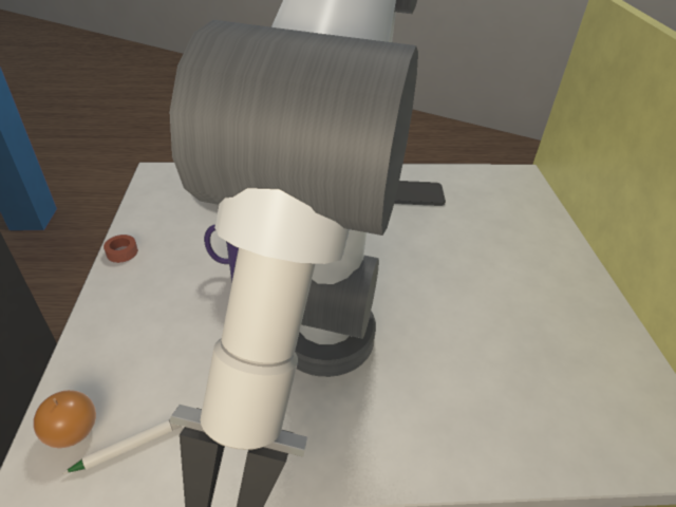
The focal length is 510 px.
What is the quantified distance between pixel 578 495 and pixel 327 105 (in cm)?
54.8

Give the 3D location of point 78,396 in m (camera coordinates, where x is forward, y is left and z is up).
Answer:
(0.579, 0.297, -0.164)

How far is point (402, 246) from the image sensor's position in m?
0.886

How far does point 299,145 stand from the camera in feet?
0.823

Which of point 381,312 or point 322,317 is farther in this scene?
point 381,312

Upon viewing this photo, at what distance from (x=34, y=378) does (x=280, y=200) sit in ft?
4.379

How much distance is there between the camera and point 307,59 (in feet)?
0.832

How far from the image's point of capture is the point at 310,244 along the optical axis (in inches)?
11.11

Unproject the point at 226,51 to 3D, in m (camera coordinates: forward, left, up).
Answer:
(0.260, 0.057, 0.104)

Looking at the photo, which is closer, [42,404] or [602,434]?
[42,404]

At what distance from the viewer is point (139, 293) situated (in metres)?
0.776

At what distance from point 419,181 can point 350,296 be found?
51.2 cm

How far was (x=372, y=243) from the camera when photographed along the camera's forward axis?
889mm

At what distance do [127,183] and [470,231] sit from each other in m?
1.957

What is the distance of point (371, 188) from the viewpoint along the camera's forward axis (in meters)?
0.252

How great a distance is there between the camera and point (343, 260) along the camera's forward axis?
595 mm
